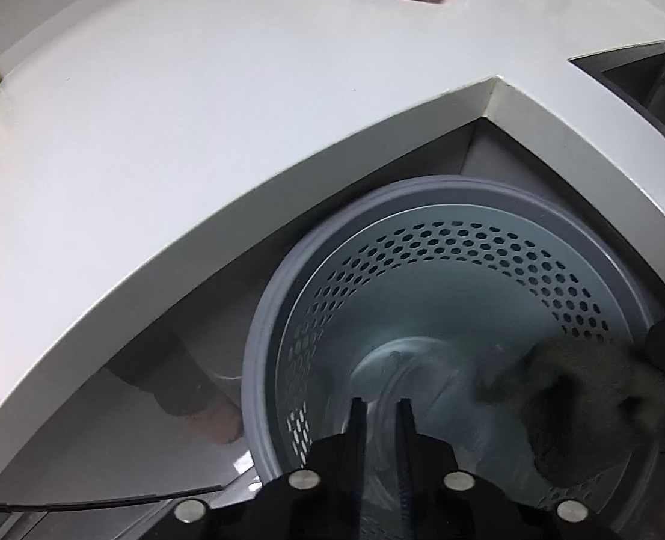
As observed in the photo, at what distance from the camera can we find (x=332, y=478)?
0.077 m

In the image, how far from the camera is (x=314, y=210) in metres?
0.212

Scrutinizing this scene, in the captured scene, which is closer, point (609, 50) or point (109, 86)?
point (109, 86)

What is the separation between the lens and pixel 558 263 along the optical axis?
0.785 feet

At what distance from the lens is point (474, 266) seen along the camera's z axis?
295 millimetres

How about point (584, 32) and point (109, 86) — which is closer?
point (109, 86)

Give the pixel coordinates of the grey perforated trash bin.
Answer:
[440,298]

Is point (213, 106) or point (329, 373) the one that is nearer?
point (213, 106)

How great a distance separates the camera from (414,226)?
25.6 cm

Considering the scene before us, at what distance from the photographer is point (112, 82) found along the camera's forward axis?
0.221m

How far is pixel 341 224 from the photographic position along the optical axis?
216 mm

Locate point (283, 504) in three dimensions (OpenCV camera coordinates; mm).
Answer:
(-12, 49, 66)

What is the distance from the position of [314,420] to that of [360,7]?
0.339 m

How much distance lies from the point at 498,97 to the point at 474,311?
8.23 inches

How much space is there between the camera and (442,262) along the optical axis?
0.976ft

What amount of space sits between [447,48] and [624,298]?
0.210m

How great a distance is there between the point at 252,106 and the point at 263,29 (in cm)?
10.9

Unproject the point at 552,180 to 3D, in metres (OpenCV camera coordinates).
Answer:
(0.151, -0.068, 0.221)
